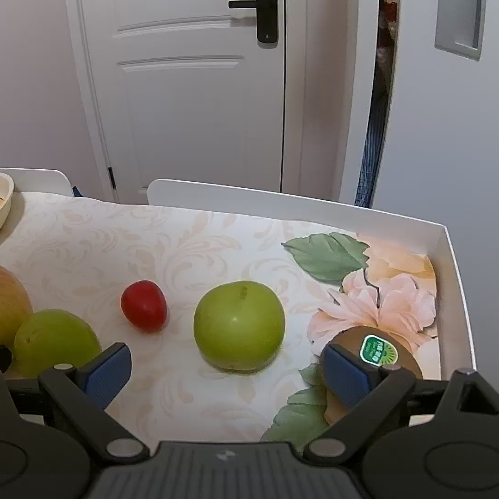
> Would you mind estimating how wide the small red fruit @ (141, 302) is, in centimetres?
2.9 centimeters
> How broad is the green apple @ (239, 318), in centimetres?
5.1 centimeters
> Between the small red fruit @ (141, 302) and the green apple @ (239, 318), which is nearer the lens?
the green apple
